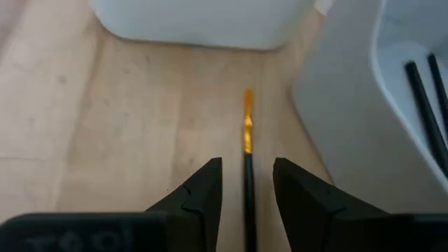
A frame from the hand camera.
How far should I advance the hand so its fingertips are level with the thin dark brush seen at [246, 143]? Give it in centimeters. No need to be exact.
1
